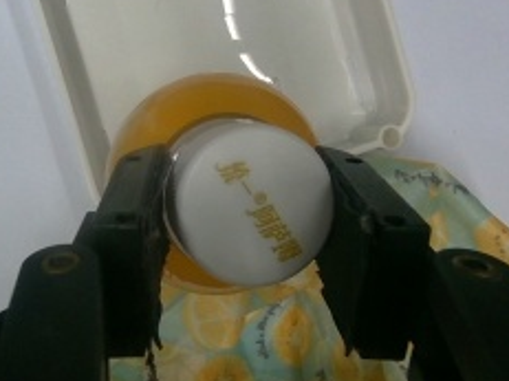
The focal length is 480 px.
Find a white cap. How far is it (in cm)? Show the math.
Location: (247, 199)
Edges: (168, 202), (331, 202)
Apparent size = 331 - 168 = 163 px
Real size: about 3.2 cm
Distance from the camera = focal length * real size / apparent size = 480 * 3.2 / 163 = 9.4 cm
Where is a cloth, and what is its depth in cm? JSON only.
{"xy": [254, 366], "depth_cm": 32.3}
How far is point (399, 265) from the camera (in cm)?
7.7
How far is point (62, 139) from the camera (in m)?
0.301
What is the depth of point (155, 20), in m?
0.307
